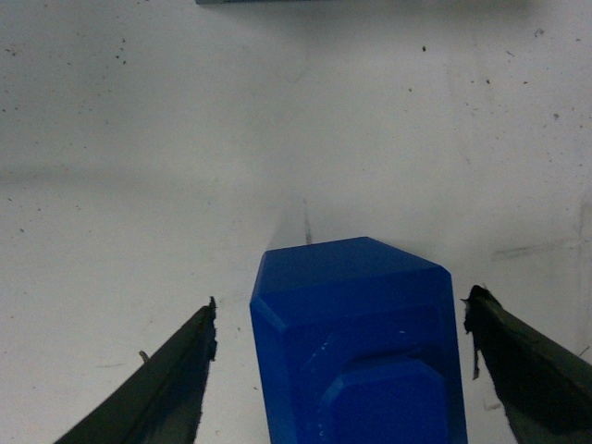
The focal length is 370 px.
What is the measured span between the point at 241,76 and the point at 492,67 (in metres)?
0.101

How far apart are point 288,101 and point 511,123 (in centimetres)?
9.3

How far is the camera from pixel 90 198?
5.48 inches

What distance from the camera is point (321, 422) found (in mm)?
68

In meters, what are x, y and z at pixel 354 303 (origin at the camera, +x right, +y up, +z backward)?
(0.012, -0.016, -0.074)

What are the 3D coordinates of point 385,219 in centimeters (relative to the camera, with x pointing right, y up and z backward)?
(3.6, 0.3, -14.9)

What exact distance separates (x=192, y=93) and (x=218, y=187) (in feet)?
0.120

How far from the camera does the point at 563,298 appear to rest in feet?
0.521

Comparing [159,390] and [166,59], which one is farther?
[166,59]

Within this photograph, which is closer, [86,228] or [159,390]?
[159,390]

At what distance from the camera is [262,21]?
14.0 centimetres

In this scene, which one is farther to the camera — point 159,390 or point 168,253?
point 168,253

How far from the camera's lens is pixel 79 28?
0.134 metres

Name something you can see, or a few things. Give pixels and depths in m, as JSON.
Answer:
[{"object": "block", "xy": [356, 343], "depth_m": 0.071}]

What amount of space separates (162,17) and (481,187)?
14.2cm

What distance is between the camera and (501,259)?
15.5cm

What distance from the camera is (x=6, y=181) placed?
0.136 metres

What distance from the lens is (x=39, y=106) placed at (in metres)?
0.135
